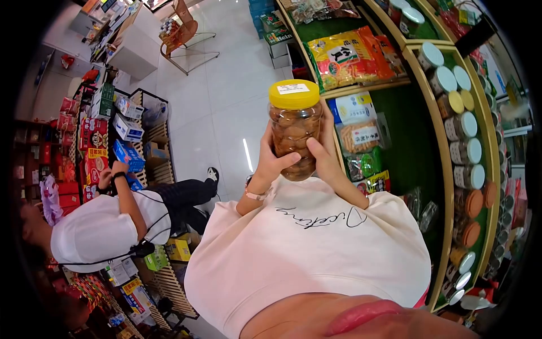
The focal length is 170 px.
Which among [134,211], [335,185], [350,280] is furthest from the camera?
[134,211]

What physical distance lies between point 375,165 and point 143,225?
3.433 feet

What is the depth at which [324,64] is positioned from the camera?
789mm

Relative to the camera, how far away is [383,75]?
668 mm

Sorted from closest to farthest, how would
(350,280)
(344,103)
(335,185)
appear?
(350,280) < (335,185) < (344,103)

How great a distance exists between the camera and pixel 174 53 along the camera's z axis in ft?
4.169

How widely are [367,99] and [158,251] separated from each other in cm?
183.8

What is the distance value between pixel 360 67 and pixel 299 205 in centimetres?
80.0

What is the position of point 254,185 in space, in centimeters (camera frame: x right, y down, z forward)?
(-4.0, 3.0, 34.3)

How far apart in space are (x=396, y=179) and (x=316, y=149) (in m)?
0.772

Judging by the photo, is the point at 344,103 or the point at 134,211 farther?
the point at 344,103

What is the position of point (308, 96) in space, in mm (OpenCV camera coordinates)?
(44, -97, 211)

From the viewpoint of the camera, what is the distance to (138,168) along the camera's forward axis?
3.655ft

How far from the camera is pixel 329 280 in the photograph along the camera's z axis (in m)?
0.167

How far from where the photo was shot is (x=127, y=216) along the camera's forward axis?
0.384 m

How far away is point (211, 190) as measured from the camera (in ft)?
4.614

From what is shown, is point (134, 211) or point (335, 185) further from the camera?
point (134, 211)

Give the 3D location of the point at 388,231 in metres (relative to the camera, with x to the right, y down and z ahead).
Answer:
(0.186, 0.101, 0.227)

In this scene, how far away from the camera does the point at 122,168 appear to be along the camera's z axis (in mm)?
522

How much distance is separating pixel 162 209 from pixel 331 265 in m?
0.773

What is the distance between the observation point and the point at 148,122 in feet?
4.864

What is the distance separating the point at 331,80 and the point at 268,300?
36.28 inches
